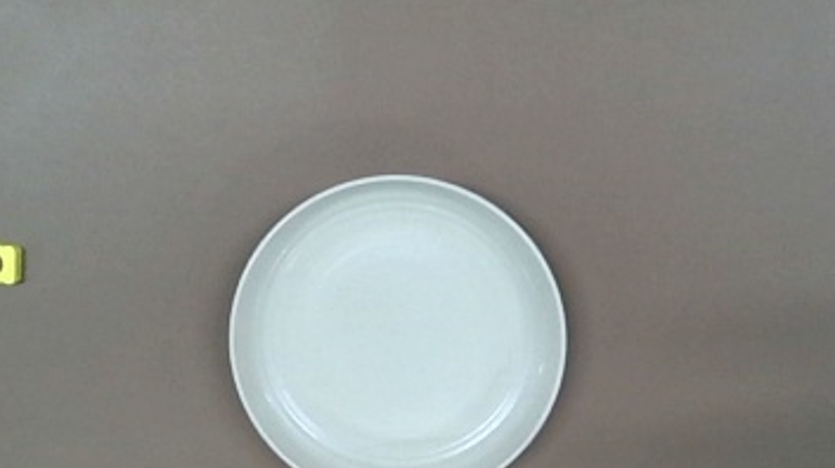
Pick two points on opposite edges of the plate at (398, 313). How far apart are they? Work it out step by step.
True span ≈ 19.8 cm
Opposite edges: (230, 340), (564, 340)
Span in the image = 564 − 230 = 334 px
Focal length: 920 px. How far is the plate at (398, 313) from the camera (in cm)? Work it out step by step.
Depth = focal length × true span ÷ span in the image = 920 × 19.8 ÷ 334 = 54.5 cm
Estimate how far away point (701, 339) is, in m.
0.56
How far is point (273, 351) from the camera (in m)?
0.56
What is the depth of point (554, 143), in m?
0.55
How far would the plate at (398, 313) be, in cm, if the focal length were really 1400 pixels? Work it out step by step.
Depth = focal length × true span ÷ span in the image = 1400 × 19.8 ÷ 334 = 83.0 cm
